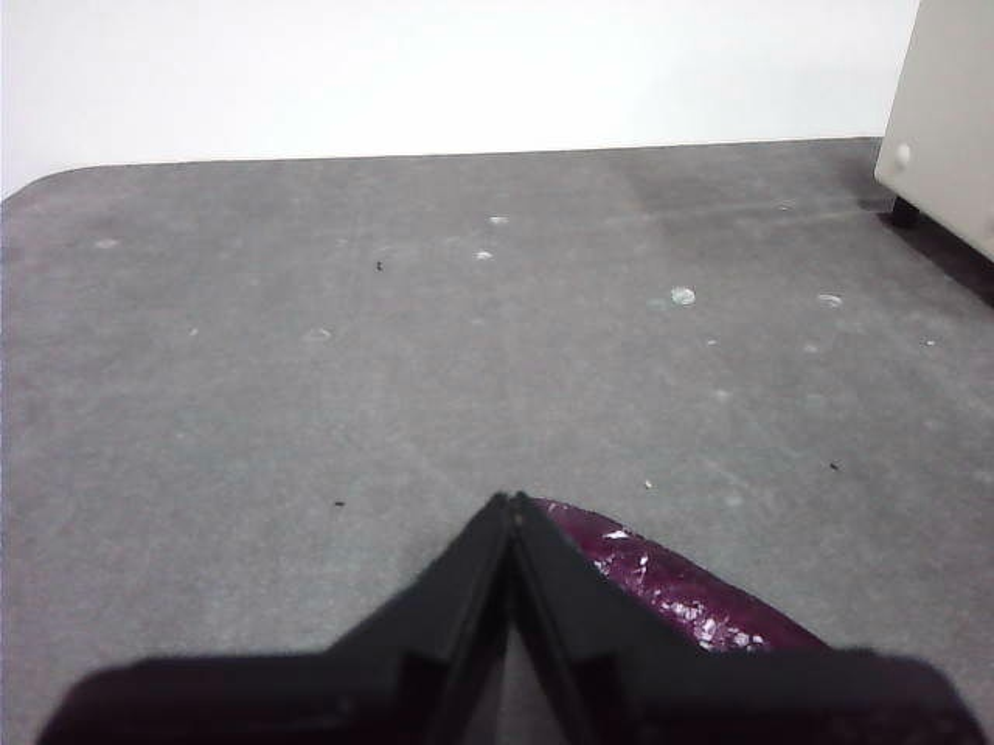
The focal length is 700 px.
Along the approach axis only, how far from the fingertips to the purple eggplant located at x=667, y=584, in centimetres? 7.2
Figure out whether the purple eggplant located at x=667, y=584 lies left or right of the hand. right
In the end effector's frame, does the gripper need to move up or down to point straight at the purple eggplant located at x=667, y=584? down
